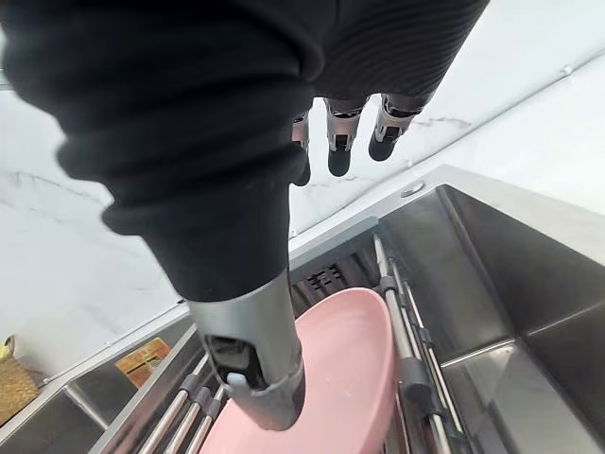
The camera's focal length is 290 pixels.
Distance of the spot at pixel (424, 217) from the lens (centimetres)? 27.9
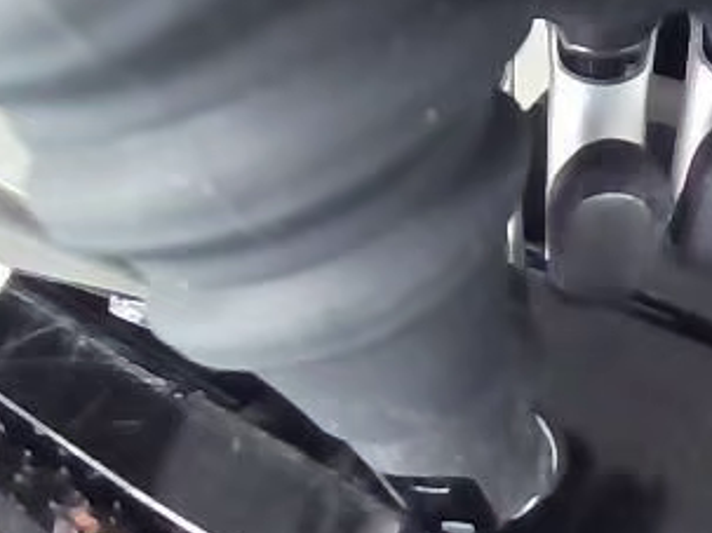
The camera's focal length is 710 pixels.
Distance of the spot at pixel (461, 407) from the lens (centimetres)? 7.6
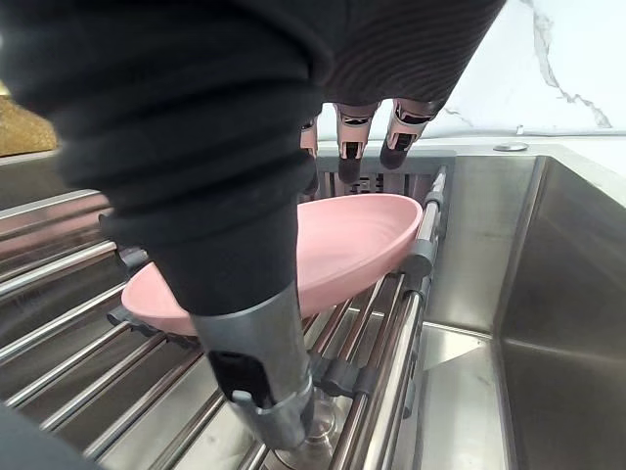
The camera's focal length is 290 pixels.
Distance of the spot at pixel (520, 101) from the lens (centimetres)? 35.3
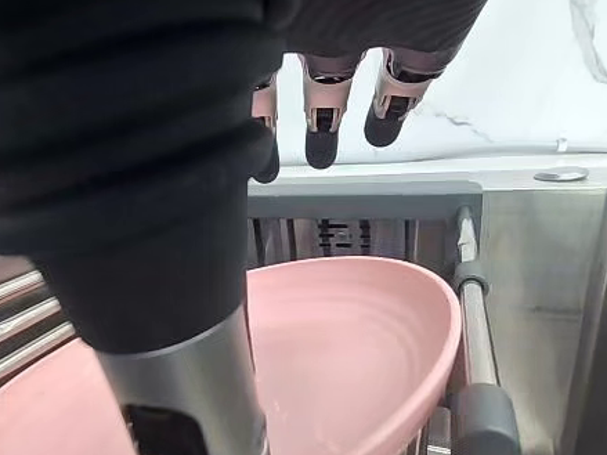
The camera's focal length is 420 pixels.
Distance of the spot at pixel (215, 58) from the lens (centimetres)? 4.7
